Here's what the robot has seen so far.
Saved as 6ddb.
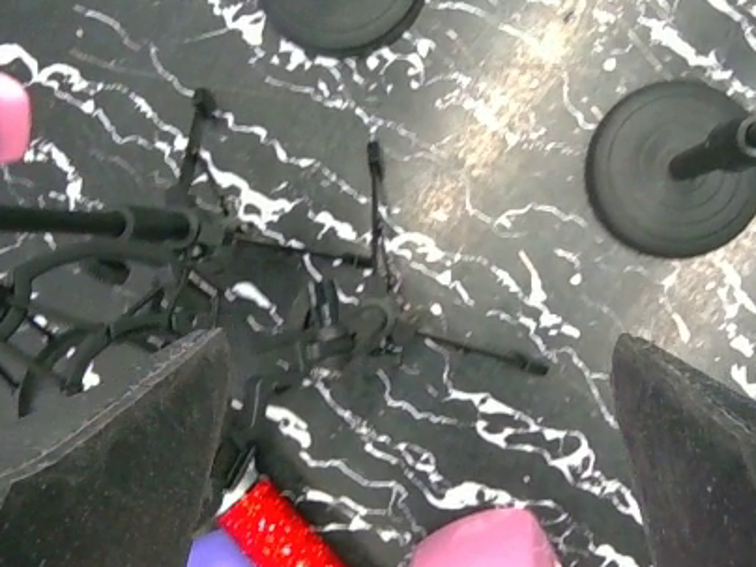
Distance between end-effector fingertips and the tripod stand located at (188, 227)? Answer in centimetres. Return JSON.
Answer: {"result_cm": 27}
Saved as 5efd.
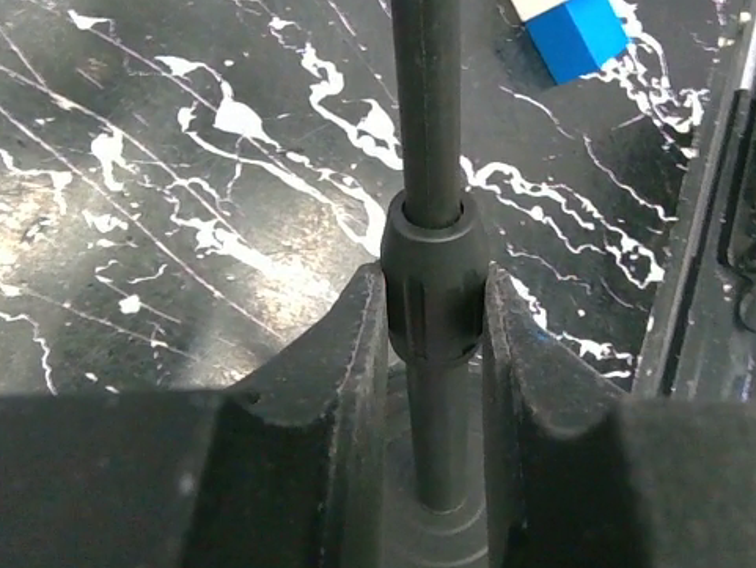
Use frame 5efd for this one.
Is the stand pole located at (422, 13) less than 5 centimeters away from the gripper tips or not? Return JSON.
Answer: {"result": false}
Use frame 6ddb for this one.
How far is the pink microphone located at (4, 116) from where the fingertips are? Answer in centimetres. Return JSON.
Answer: {"result_cm": 10}
